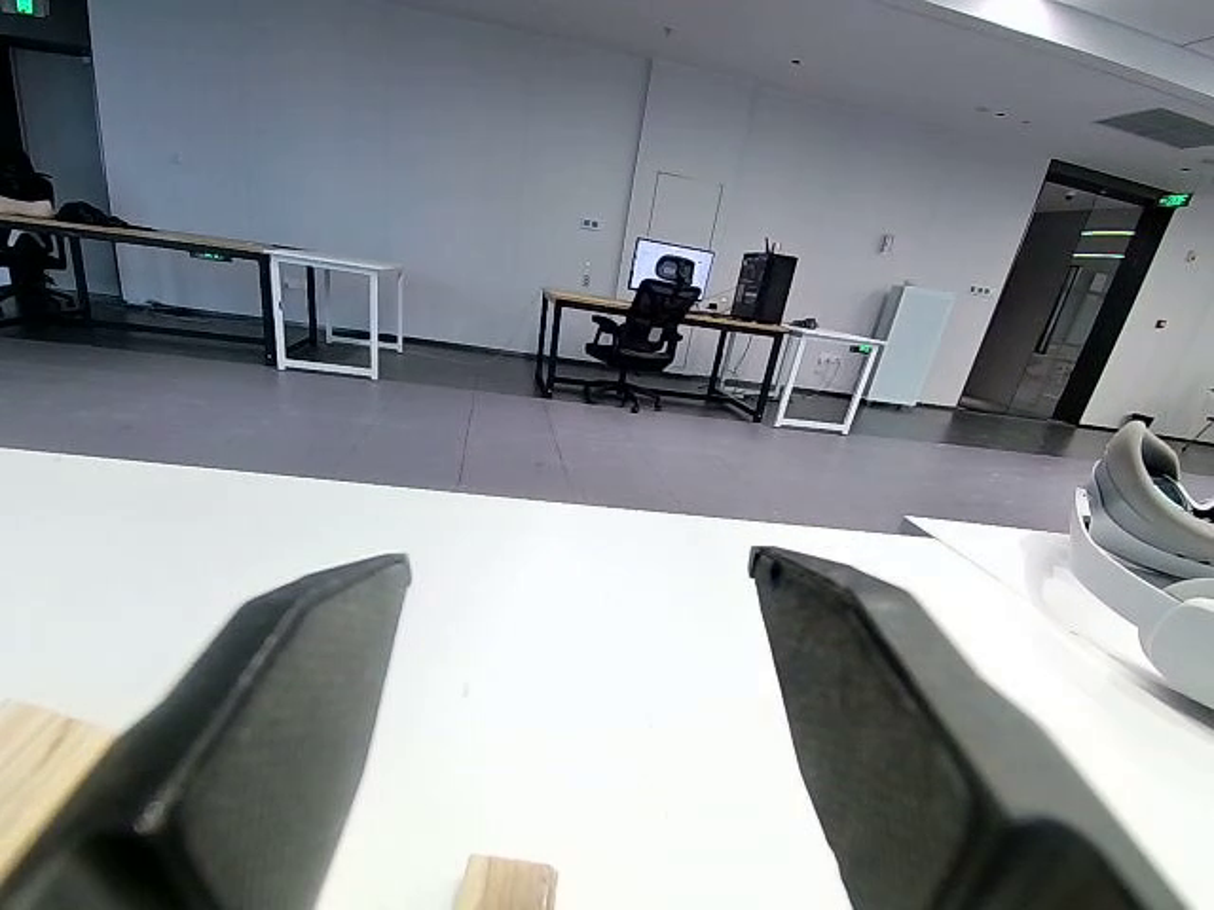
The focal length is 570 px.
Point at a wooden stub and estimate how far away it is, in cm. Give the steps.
Location: (507, 882)
Edge pixels: (459, 881), (556, 881)
Apparent size = 556 - 459 = 97 px
Physical size ≈ 2.6 cm
Distance from the camera = focal length · physical size / apparent size = 570 · 2.6 / 97 = 15.3 cm
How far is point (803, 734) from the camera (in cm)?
8.2
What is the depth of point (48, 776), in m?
0.167
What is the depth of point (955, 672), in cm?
6.1
